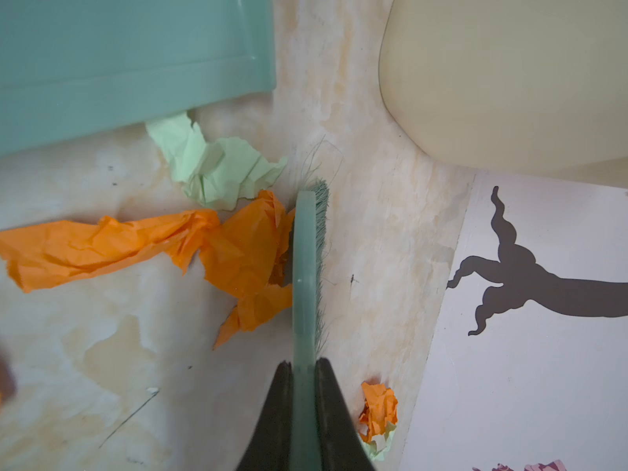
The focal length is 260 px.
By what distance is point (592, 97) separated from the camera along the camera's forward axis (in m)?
0.141

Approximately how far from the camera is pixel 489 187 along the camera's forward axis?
0.474 meters

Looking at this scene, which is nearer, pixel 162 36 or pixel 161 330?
pixel 162 36

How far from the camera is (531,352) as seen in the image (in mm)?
457

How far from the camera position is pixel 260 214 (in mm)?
158

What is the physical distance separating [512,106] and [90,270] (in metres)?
0.247

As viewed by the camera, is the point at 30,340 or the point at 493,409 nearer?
the point at 30,340

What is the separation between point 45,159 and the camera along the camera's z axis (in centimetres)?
9.7

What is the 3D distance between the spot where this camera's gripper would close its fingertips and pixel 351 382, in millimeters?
259

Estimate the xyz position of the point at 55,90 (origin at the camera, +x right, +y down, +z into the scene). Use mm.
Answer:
(-96, -51, 92)

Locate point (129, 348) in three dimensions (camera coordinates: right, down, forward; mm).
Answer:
(-97, 56, 138)

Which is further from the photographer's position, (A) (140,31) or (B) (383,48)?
(B) (383,48)

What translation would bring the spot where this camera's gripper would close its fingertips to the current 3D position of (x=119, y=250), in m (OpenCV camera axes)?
(-0.082, -0.040, 0.018)

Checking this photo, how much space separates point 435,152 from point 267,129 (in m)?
0.191

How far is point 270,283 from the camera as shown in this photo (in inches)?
7.37

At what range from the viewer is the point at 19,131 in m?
0.087

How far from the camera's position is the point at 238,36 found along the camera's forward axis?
0.127 meters

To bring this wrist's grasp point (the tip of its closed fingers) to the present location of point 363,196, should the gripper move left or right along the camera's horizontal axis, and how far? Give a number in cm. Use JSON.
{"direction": "right", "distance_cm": 5.0}

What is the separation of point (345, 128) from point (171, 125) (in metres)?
0.130

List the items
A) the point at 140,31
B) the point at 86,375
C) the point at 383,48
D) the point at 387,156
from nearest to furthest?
the point at 140,31
the point at 86,375
the point at 383,48
the point at 387,156

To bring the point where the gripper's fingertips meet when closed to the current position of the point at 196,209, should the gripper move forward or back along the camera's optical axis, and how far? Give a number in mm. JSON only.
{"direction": "forward", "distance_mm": 39}

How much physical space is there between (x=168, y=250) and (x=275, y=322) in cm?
10.4

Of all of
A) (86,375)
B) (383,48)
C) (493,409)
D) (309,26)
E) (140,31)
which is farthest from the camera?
(493,409)

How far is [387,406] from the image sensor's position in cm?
36.7

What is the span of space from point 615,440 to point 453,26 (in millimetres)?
563

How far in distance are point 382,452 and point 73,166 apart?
40.2 cm

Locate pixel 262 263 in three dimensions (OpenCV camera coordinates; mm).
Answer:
(-33, 16, 165)
